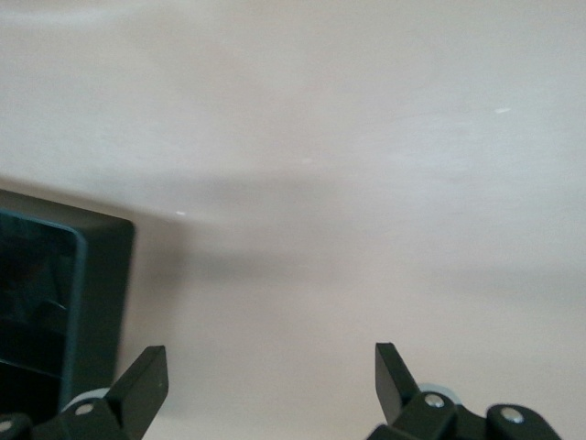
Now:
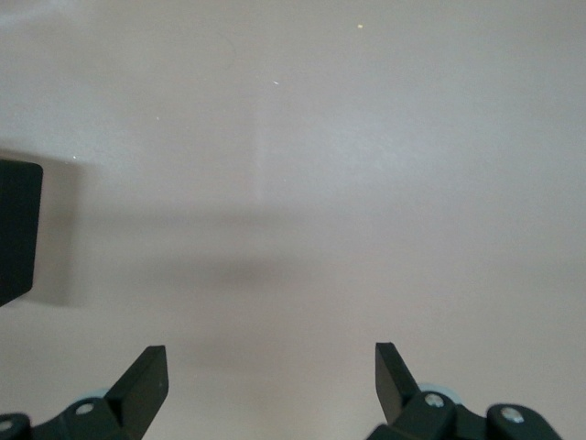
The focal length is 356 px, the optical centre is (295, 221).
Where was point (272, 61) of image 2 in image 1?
[497, 78]
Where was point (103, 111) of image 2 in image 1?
[225, 149]
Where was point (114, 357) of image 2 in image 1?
out of view
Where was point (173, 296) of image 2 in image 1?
[310, 414]
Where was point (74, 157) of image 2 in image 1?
[180, 213]
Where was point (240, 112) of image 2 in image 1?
[437, 156]
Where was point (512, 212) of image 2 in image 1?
out of view
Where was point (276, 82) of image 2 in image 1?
[500, 112]
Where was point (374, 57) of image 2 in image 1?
out of view
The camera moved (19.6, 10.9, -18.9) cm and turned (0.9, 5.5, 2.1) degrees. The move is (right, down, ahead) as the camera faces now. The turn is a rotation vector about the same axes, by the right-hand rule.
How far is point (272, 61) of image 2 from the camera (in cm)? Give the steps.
Same point in image 1: (497, 78)
Lens distortion: small
Without the rotation = (497, 78) rotated by (-0.9, -5.5, -2.1) degrees = (448, 85)
Disparity in x = 448 - 272 = 176 px
Pixels from centre = 448 - 295 = 153 px
Depth = (focal length * move right - pixels from centre * move ahead) / disparity = (356 * 19.6 - 153 * (-18.9)) / 176 = (6977.6 - (-2891.7)) / 176 = 9869.3 / 176 = 56.1 cm
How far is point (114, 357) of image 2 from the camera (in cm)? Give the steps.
Same point in image 1: out of view, so can't triangulate
Depth: about 62.9 cm
